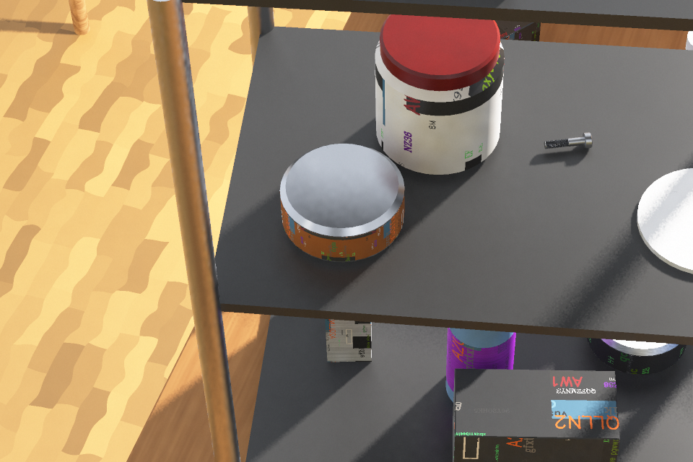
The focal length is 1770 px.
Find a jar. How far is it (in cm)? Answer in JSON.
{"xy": [438, 92], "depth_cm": 119.0}
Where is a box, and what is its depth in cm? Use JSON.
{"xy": [535, 416], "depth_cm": 136.1}
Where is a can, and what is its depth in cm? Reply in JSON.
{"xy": [342, 202], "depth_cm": 119.2}
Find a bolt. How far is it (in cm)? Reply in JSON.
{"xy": [571, 142], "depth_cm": 126.0}
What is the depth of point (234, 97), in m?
3.03
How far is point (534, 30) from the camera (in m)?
1.68
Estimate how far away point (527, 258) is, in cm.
120.2
